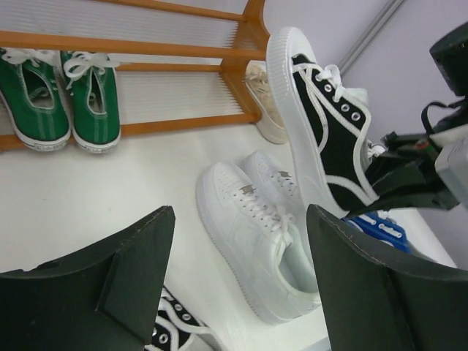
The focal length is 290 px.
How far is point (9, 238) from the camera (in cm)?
35.2
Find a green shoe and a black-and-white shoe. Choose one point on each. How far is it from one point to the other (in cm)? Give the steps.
Green shoe: pixel (30, 95), depth: about 38.6 cm
Black-and-white shoe: pixel (178, 330), depth: about 30.2 cm
Offset in the image plane: about 35.2 cm
Depth offset = 38.6 - 30.2 = 8.4 cm
Distance = sqrt(offset in the image plane^2 + depth offset^2) = sqrt(35.2^2 + 8.4^2) = 36.2 cm
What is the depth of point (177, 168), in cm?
51.7
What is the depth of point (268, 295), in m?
0.395
